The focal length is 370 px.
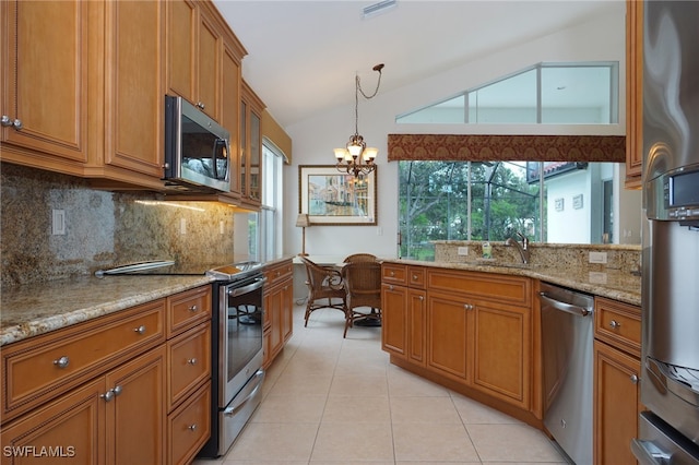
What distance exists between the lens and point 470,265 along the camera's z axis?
2449mm

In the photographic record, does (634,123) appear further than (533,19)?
No

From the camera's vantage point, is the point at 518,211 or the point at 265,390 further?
the point at 518,211

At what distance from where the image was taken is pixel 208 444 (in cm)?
183

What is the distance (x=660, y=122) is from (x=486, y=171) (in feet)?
16.8

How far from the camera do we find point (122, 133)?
149cm

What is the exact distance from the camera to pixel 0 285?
1316 millimetres

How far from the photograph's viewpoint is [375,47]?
4.13 metres

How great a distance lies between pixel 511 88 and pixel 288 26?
4.17 m

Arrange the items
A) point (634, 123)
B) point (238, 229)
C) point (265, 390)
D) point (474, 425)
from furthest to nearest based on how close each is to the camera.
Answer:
point (238, 229) > point (265, 390) > point (474, 425) > point (634, 123)

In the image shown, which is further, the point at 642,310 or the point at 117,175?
the point at 117,175

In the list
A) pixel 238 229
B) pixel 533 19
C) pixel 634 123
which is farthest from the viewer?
pixel 533 19

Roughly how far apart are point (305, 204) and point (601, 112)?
4808 mm

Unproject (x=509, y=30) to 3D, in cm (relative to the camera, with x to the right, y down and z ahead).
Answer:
(211, -268, 491)

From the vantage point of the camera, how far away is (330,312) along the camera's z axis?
17.3 feet

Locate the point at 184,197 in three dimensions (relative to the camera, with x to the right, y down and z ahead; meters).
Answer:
(-1.12, -0.24, 2.52)

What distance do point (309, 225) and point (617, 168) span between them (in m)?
4.78

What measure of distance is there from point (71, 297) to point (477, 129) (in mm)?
5710

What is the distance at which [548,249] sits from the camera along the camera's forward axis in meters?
2.65

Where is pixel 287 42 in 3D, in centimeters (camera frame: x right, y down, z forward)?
(-54, -165, 322)

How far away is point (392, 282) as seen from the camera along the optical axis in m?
3.09

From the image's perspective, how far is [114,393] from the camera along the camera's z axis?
1136 mm

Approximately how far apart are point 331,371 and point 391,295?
79 cm
